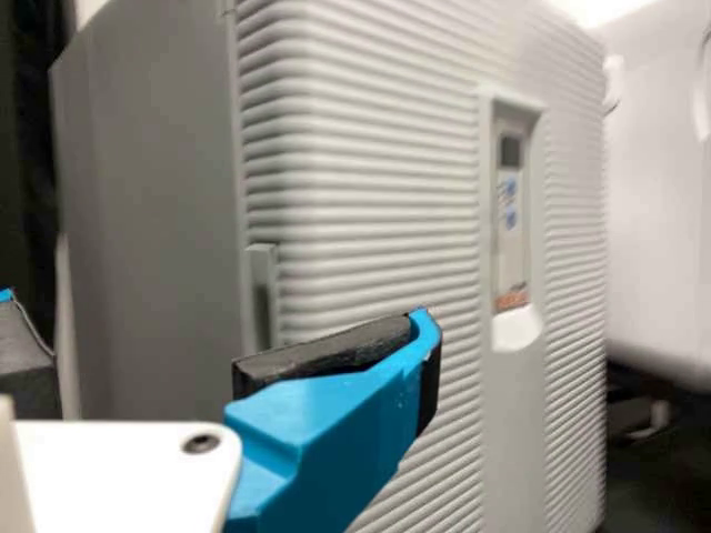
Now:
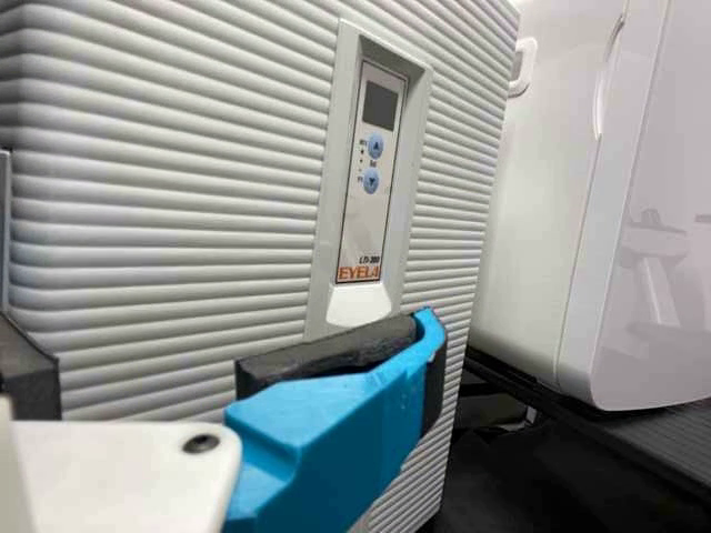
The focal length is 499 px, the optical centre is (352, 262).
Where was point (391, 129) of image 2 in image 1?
[518, 168]
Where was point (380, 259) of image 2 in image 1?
[526, 285]
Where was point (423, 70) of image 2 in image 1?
[541, 113]
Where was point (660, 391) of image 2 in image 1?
out of view
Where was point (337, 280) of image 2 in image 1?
[497, 309]
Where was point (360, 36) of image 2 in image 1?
[493, 99]
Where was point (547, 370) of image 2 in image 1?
[686, 372]
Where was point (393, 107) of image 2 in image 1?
[518, 149]
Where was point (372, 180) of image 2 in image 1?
[511, 217]
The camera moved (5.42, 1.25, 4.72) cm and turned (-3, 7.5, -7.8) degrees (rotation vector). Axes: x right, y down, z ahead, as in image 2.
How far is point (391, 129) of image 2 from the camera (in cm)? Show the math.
In image 1: (518, 168)
Lens distortion: small
With the camera's turn undone = (518, 168) rotated by (3, -7.5, 7.8) degrees = (462, 163)
Shift in x = 462 - 391 = 71 px
Pixels from centre = 462 - 352 = 110 px
Depth = (focal length · move right - pixels from centre · move ahead) / shift = (499 · 5.42 - 110 · 4.72) / 71 = (2704.58 - 519.2) / 71 = 2185.38 / 71 = 30.8 cm
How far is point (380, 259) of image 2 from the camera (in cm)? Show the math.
In image 1: (526, 285)
Lens distortion: small
With the camera's turn undone = (526, 285) rotated by (3, -7.5, 7.8) degrees = (453, 277)
Shift in x = 453 - 380 = 73 px
Pixels from centre = 453 - 352 = 101 px
Depth = (focal length · move right - pixels from centre · move ahead) / shift = (499 · 5.42 - 101 · 4.72) / 73 = (2704.58 - 476.72) / 73 = 2227.86 / 73 = 30.5 cm
